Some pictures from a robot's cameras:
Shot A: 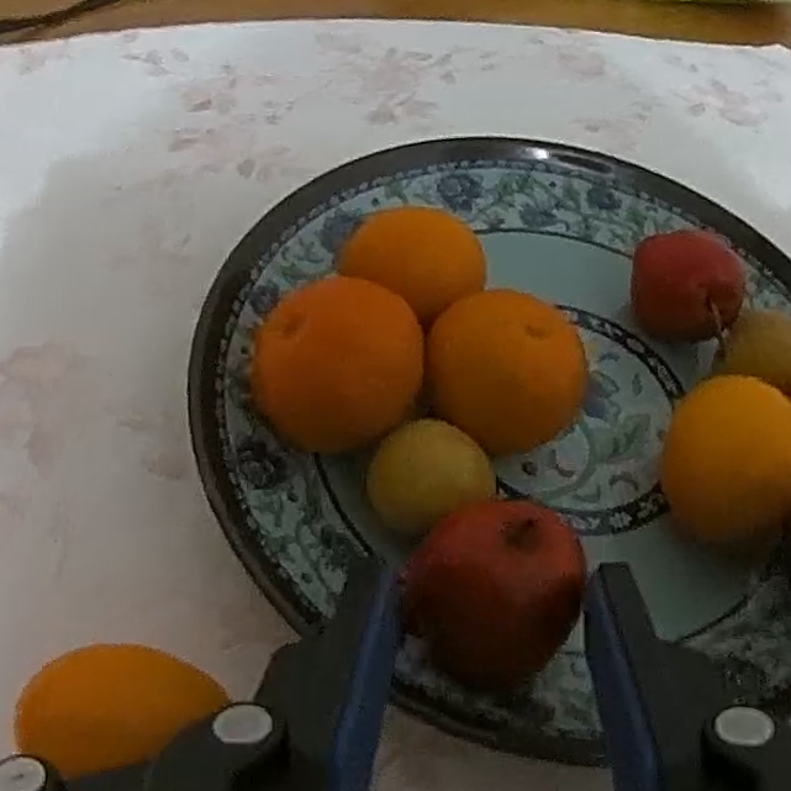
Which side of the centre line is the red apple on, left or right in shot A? right
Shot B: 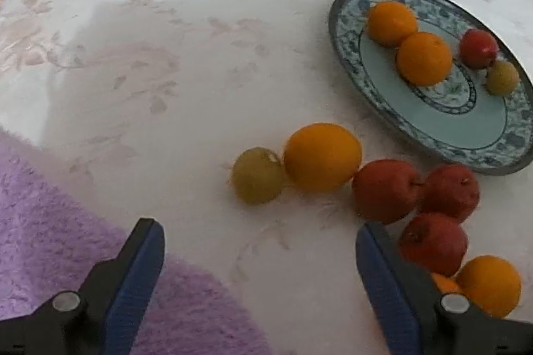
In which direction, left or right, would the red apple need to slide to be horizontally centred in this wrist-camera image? left
